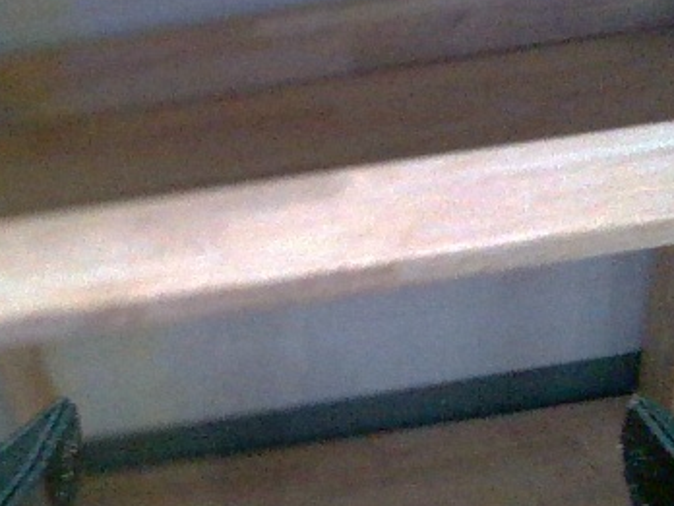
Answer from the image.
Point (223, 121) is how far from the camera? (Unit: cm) Maybe 56.3 centimeters.
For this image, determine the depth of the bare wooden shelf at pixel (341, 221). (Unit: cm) Close to 41.4 centimeters.
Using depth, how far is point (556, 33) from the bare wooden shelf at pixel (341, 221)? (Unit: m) About 0.313 meters.
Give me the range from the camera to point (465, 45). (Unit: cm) Around 61.9 centimeters.
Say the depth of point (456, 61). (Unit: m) The camera is 0.613 meters from point (456, 61).
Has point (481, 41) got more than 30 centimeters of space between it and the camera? Yep.
